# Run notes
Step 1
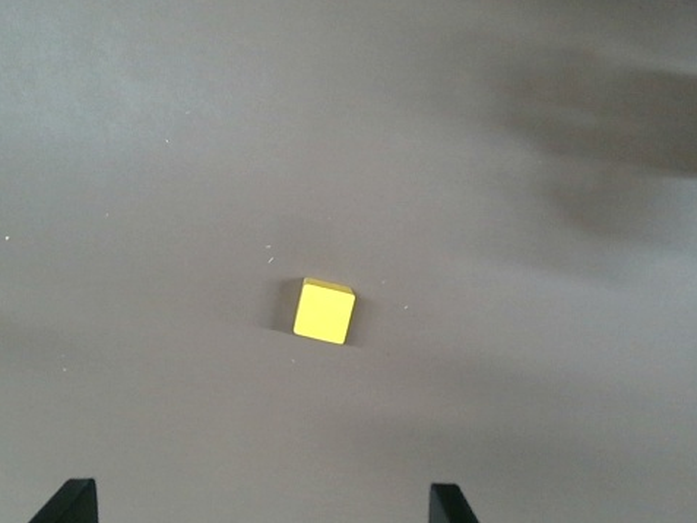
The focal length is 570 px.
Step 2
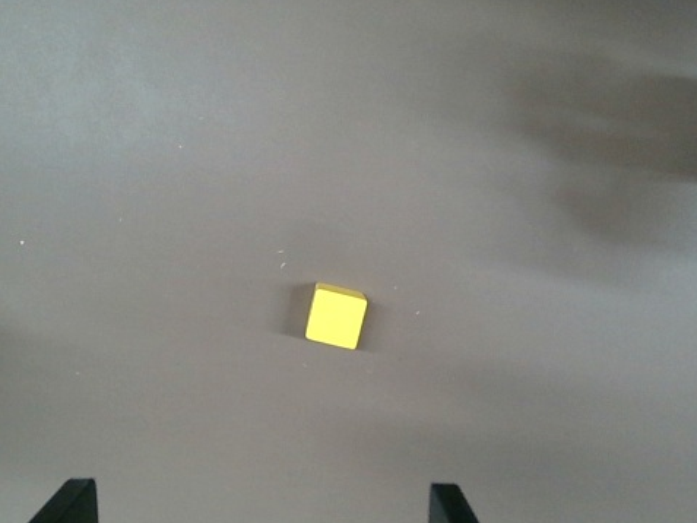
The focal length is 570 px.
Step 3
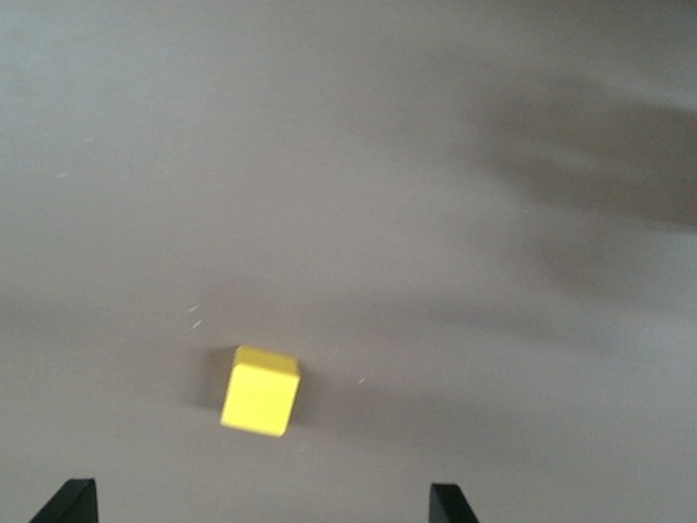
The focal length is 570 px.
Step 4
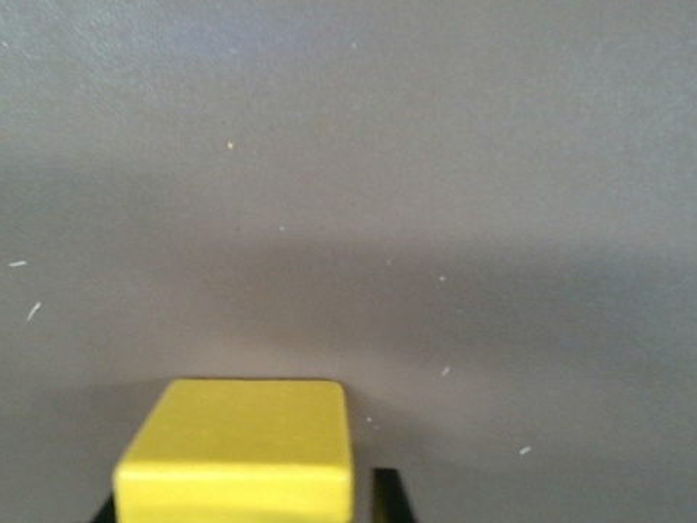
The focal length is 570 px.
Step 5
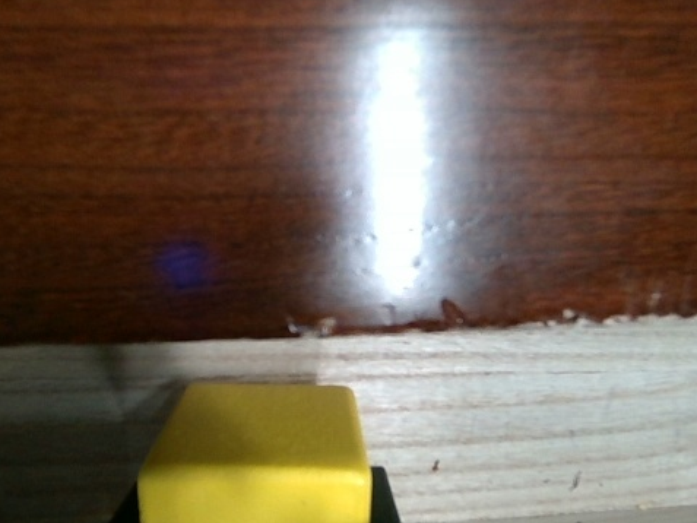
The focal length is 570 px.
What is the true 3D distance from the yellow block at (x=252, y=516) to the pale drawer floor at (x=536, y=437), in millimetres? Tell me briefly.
My estimate is 125 mm.
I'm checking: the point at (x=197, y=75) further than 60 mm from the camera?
yes
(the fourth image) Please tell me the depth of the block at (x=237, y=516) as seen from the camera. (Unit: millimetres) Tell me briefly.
Approximately 112 mm.
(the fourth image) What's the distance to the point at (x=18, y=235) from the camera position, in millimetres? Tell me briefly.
147 mm from the camera.
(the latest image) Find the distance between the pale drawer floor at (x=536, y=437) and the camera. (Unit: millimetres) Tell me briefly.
The camera is 203 mm from the pale drawer floor at (x=536, y=437).
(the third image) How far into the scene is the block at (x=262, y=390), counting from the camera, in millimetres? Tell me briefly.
423 mm from the camera.
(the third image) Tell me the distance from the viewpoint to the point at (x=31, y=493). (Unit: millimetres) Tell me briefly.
454 mm.
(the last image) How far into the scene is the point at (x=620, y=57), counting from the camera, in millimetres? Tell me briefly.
About 101 mm.
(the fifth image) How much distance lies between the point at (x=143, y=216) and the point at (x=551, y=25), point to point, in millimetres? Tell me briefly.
About 74 mm, straight-line.
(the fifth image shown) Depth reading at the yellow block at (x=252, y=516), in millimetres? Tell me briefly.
It's about 115 mm away.
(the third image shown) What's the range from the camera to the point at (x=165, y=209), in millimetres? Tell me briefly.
That's 436 mm.
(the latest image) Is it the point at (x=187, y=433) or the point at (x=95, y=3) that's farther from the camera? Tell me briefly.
My answer is the point at (x=187, y=433).
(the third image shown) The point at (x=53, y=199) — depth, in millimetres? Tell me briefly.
The point at (x=53, y=199) sits about 422 mm away.
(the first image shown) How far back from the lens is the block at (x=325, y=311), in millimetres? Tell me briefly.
Close to 535 mm.
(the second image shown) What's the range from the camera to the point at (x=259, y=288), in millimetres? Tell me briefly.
576 mm.
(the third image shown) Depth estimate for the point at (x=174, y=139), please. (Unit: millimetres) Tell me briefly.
Somewhere near 430 mm.
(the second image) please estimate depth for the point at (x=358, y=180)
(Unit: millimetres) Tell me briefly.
I'd say 571 mm.
